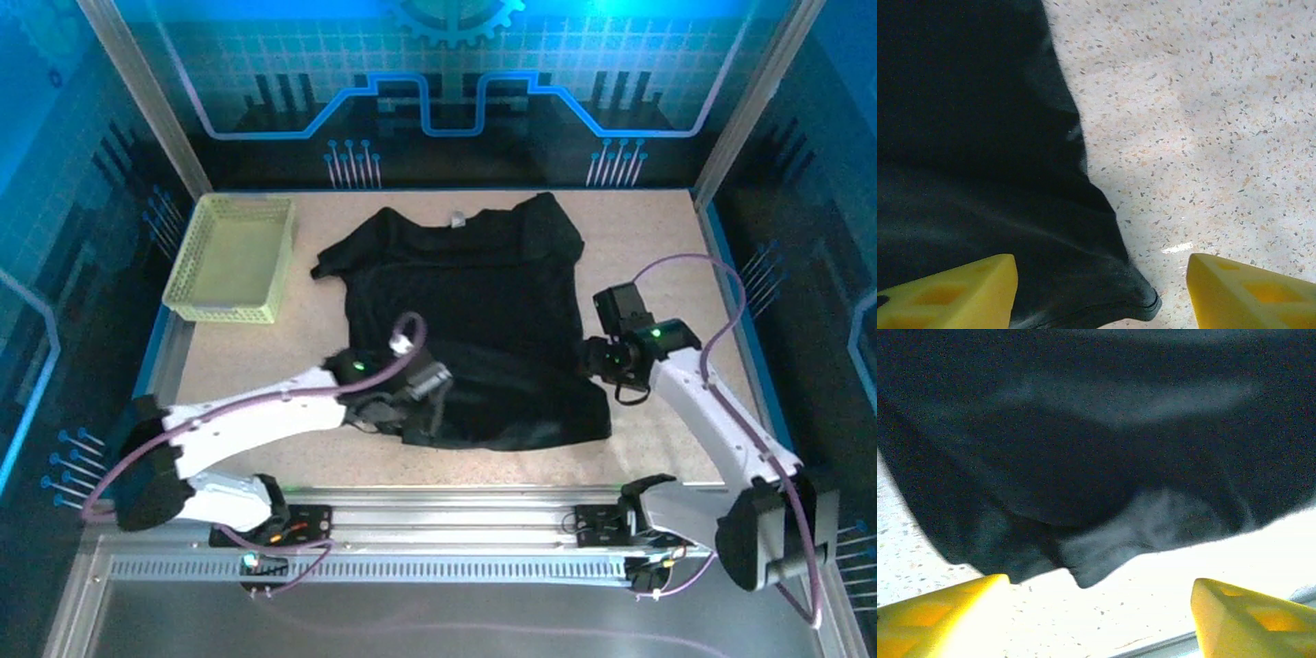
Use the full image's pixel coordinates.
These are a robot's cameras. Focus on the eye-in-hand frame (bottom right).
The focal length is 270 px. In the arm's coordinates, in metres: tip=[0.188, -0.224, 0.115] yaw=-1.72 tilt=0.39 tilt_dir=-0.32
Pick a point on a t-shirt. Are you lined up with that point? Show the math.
T-shirt: at (1103, 432)
Where the gripper would land: (1093, 542)
Error right in the picture ≈ 0.007 m
Error up in the picture ≈ 0.067 m
Picture right, in the arm's axes = (cos(yaw), sin(yaw)) = (cos(-1.72), sin(-1.72)) = (-0.149, -0.989)
Picture up, in the arm's axes = (-sin(yaw), cos(yaw)) = (0.989, -0.149)
Move = error right × picture right + error up × picture up = 0.007 × (-0.149, -0.989) + 0.067 × (0.989, -0.149) = (0.065, -0.017) m
Target = tip + move = (0.188, -0.224) + (0.065, -0.017) = (0.253, -0.241) m
Length of the move = √(0.065² + (-0.017)²) = 0.067 m
Lined up (within 0.02 m)? 0.067 ≥ 0.02, so no
